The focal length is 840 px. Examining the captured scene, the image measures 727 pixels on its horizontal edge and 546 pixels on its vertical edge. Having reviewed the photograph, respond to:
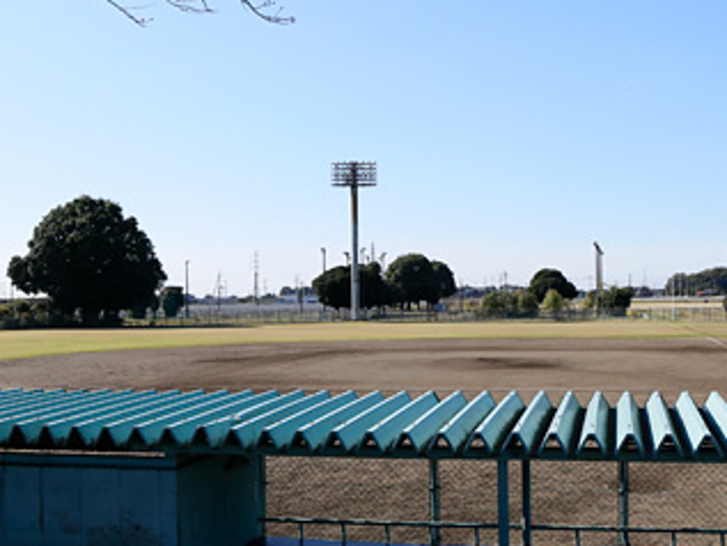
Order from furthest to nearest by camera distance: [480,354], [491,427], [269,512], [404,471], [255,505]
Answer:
[480,354] → [404,471] → [269,512] → [255,505] → [491,427]

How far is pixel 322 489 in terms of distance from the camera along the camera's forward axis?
1539 cm

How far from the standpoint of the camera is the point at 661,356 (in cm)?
4138

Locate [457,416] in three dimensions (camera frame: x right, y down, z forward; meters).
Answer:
(1.03, 1.56, 8.97)

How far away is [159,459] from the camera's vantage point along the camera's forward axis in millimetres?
8869

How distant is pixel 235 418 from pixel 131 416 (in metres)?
1.48

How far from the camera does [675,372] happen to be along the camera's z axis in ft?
108

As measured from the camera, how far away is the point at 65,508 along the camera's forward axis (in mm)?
9050

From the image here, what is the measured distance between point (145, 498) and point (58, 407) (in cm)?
254

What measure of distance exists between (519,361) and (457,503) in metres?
26.2

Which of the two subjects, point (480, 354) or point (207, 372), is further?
point (480, 354)

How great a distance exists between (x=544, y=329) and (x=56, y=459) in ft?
220

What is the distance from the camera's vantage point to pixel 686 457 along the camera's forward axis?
7.20 m

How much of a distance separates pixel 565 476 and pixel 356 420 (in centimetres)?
830

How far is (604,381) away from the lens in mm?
29981

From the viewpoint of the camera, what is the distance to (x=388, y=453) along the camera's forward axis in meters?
7.91

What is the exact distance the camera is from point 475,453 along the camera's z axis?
777 cm

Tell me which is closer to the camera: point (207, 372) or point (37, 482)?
point (37, 482)

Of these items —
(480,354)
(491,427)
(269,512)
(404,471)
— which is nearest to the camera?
(491,427)

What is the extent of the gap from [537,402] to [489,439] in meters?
1.84

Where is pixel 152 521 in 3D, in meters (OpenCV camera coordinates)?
(-2.13, 2.55, 8.76)

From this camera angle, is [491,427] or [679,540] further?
[679,540]

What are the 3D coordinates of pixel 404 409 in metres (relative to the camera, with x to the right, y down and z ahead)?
(0.48, 1.57, 9.54)
